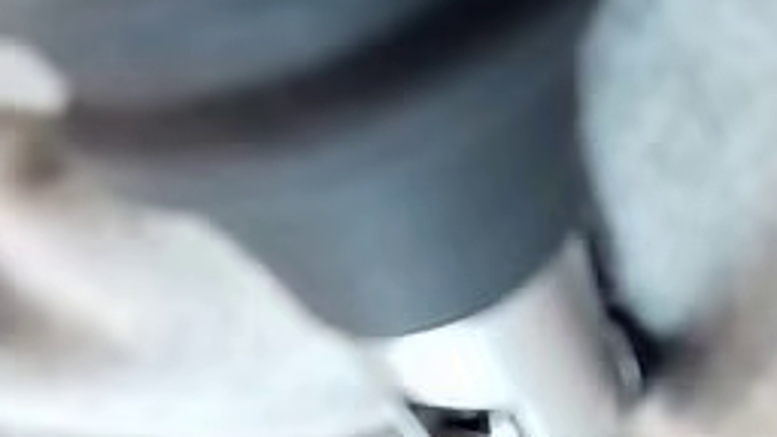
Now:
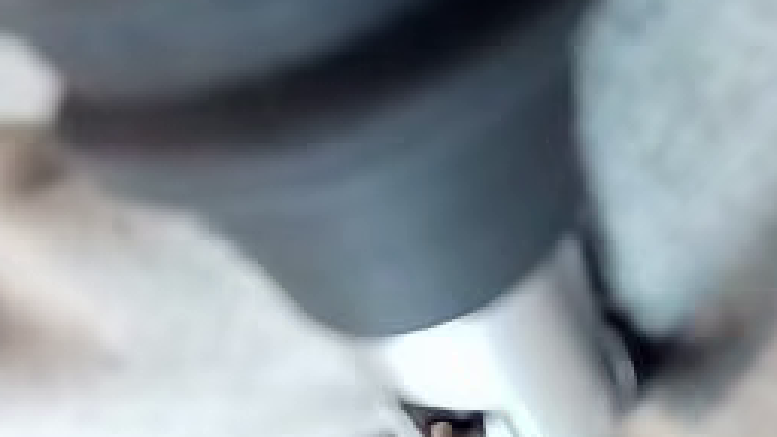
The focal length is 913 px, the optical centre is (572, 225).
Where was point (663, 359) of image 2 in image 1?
on the gripper
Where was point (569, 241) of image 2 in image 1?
on the gripper
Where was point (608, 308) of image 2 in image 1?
on the gripper
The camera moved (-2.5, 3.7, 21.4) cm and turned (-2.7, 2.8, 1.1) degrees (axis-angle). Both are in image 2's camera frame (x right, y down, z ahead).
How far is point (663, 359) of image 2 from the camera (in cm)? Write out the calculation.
Match in image 1: it moves with the camera, so can't triangulate
Depth ≈ 9.1 cm
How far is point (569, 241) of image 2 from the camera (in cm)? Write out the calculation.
Match in image 1: it moves with the camera, so can't triangulate
Depth ≈ 8.1 cm
